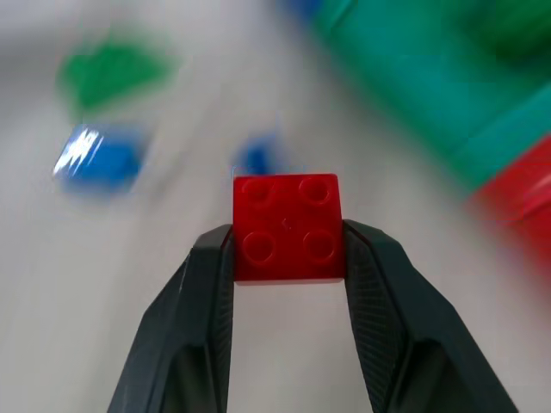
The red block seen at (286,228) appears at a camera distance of 9.2 cm.
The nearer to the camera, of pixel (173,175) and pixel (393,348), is pixel (393,348).
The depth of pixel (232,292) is 8.3 cm.
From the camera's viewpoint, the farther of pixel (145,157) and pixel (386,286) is pixel (145,157).
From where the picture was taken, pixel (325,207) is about 9.3 cm away.
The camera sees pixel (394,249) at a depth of 7.3 cm.
